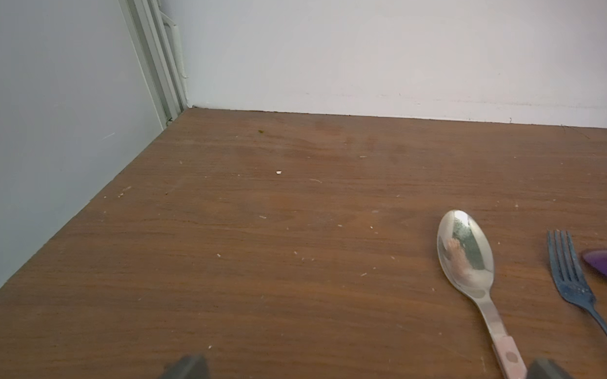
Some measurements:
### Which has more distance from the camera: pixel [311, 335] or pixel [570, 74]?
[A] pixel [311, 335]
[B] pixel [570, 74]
[B]

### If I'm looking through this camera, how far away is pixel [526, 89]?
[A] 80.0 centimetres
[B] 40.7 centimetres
[B]

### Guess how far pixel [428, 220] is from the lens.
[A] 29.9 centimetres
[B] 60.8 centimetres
[A]

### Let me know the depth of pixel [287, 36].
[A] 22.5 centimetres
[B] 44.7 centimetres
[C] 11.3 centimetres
[B]

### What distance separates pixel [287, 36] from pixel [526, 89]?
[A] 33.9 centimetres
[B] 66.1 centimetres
[A]

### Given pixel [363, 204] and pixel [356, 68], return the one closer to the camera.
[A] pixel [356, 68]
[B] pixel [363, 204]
[B]

